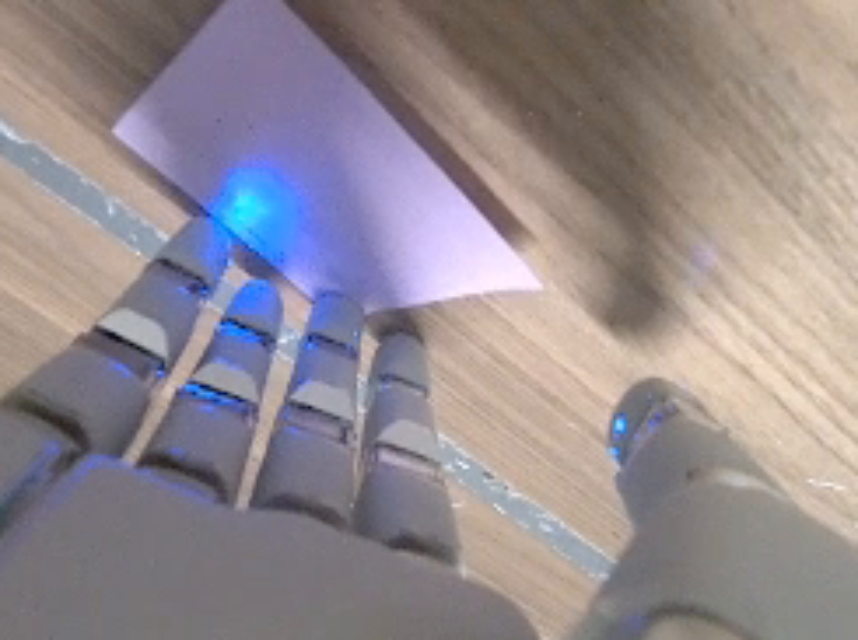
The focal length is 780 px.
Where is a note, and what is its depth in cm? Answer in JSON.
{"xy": [299, 155], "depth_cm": 12.6}
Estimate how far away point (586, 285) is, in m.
0.125
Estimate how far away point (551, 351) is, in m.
0.141
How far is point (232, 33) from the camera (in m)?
0.113
